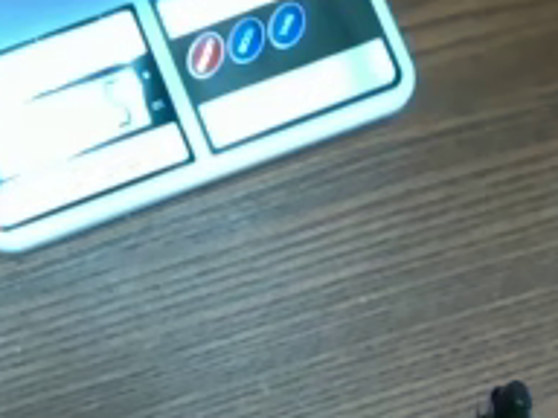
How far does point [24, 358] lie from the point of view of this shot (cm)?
29.9 centimetres.
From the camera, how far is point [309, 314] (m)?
0.320 metres.
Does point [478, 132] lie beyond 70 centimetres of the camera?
Nope.
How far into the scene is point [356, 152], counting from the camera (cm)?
33.4 centimetres.
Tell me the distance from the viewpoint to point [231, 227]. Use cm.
32.0 centimetres.
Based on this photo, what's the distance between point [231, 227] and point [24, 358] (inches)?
3.1 inches.
